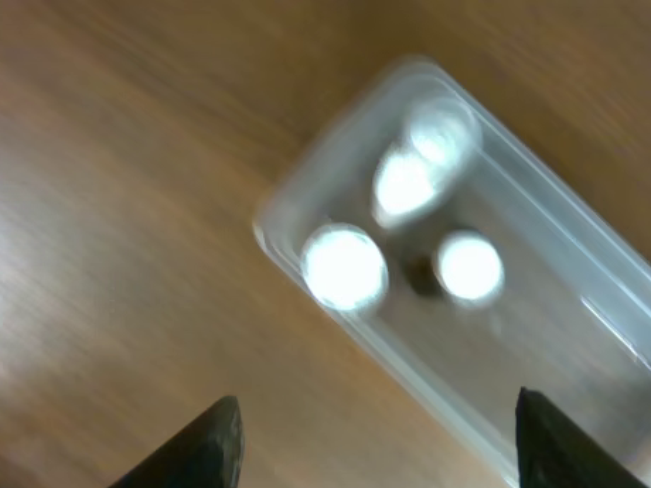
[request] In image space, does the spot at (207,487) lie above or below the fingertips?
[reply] Below.
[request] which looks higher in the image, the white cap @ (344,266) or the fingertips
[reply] The white cap @ (344,266).
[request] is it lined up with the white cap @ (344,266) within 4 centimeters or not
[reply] Yes.
